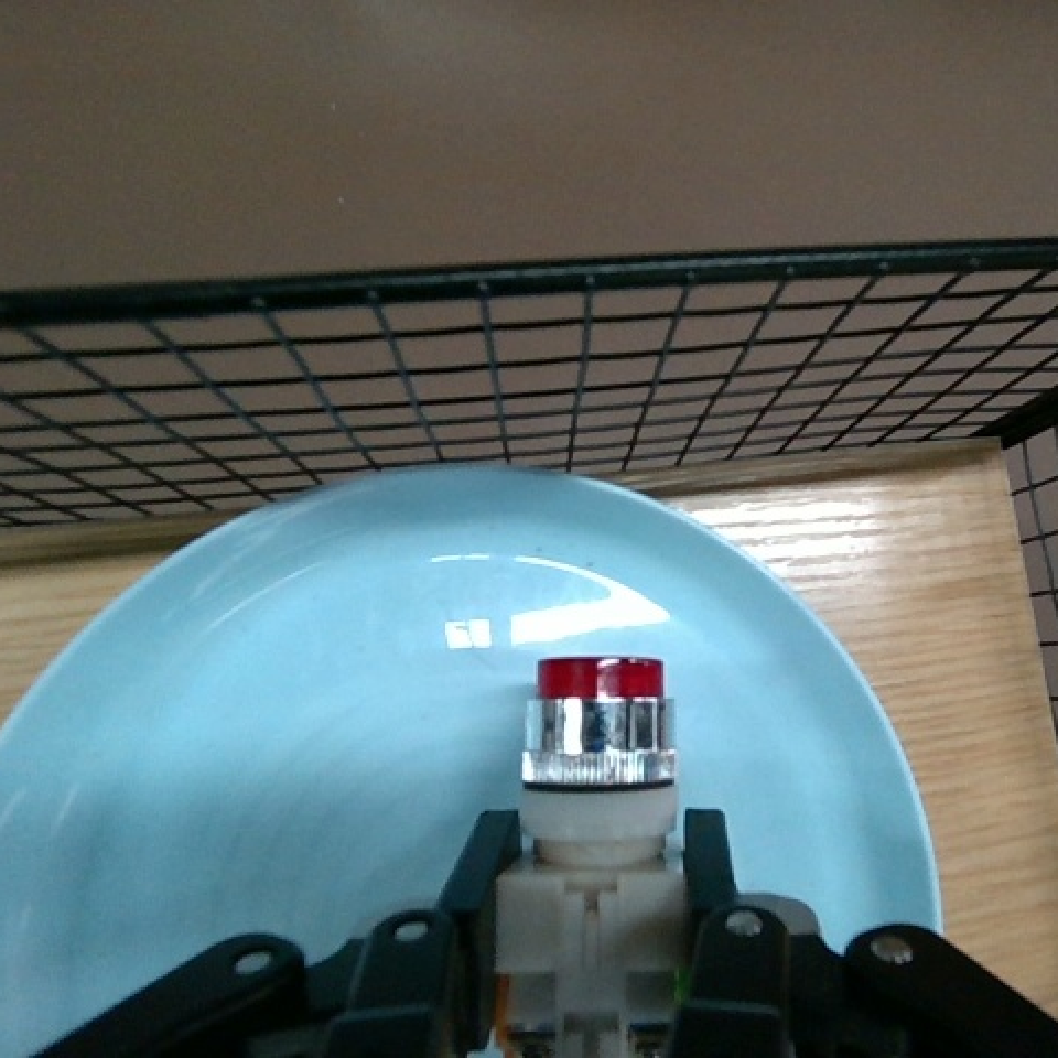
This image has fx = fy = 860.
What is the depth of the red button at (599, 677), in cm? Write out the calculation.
True span ≈ 2.2 cm
Opposite edges: (538, 677), (662, 677)
Apparent span = 662 − 538 = 124 px
Depth = focal length × true span / apparent span = 860 × 2.2 / 124 = 15.3 cm
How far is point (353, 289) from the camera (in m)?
0.110
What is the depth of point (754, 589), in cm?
19.3
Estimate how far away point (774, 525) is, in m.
0.242
